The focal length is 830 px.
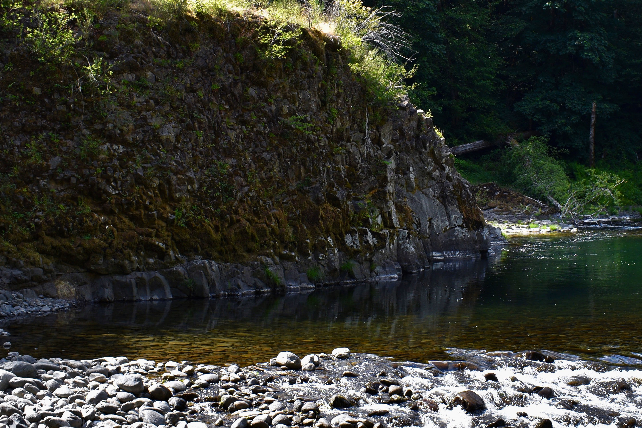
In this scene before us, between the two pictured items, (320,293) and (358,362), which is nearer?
(358,362)

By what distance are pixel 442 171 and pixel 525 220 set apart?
12.7m

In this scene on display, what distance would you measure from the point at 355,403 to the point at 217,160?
9.83 metres

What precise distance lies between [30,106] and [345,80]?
7878mm

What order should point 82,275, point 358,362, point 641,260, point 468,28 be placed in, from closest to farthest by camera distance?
point 358,362, point 82,275, point 641,260, point 468,28

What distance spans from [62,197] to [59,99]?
2023 millimetres

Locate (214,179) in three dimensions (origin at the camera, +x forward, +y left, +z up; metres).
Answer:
(18.19, 2.26, 0.77)

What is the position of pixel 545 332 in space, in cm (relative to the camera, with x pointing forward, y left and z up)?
(1358, -372, -196)

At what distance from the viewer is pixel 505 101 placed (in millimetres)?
45295

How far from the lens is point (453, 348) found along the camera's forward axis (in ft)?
40.8

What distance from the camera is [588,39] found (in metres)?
41.8

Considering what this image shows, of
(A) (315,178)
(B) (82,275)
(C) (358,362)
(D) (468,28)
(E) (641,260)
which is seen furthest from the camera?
(D) (468,28)

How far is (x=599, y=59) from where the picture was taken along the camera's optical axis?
139ft

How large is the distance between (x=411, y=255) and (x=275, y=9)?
24.3 feet

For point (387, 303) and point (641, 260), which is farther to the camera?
point (641, 260)

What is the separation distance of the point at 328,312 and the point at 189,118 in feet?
18.2

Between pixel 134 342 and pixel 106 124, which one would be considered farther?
pixel 106 124

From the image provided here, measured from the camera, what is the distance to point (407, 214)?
2259 cm

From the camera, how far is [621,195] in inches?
1571

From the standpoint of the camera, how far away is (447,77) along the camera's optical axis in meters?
40.9

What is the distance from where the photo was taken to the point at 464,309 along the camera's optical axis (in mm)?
16010

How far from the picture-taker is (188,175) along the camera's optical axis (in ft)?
58.6

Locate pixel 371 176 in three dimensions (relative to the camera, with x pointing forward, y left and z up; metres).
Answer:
(21.30, -1.34, 0.98)
